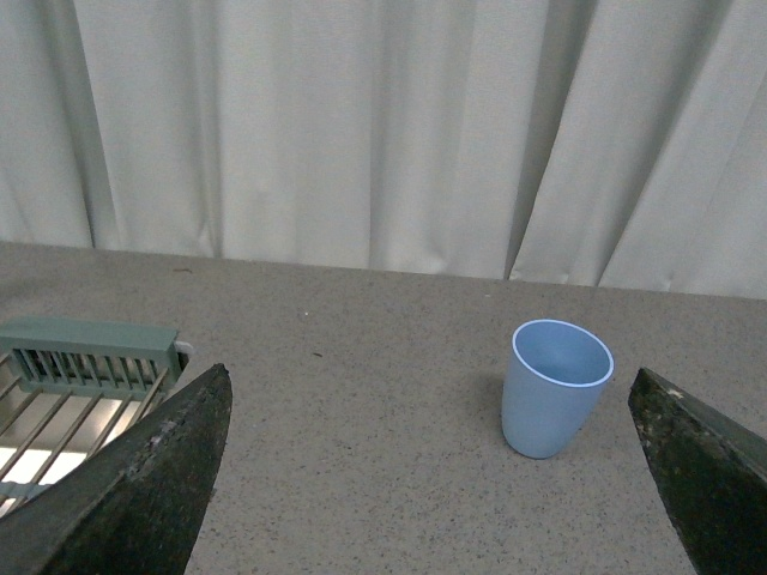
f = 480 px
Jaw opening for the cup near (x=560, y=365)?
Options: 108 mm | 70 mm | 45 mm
70 mm
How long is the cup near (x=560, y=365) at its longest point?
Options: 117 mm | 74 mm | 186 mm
117 mm
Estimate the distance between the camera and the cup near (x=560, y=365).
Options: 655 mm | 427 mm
427 mm
